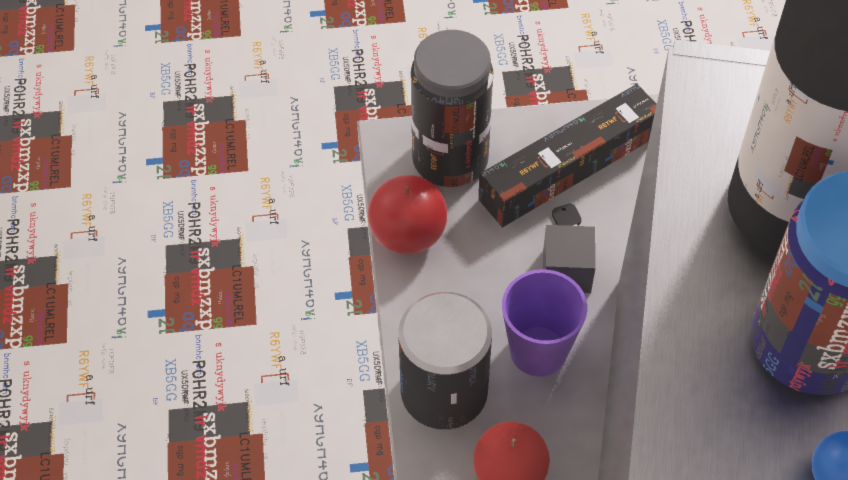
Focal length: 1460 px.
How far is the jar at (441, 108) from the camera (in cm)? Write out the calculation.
True size ≈ 7.0 cm
Edge pixels: (411, 108), (491, 108)
Size in the image = 491 - 411 = 80 px
Distance from the camera = focal length × true size / size in the image = 1460 × 7.0 / 80 = 127.8 cm
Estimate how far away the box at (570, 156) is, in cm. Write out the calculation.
True size ≈ 5.4 cm
Edge pixels: (555, 130), (583, 179)
Size in the image = √((583 - 555)² + (179 - 130)²) = 56 px
Distance from the camera = focal length × true size / size in the image = 1460 × 5.4 / 56 = 140.8 cm
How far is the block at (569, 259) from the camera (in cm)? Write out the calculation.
True size ≈ 4.5 cm
Edge pixels: (543, 259), (595, 259)
Size in the image = 595 - 543 = 52 px
Distance from the camera = focal length × true size / size in the image = 1460 × 4.5 / 52 = 126.3 cm
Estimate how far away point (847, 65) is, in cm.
77.2
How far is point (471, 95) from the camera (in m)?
1.25
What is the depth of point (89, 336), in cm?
224.2
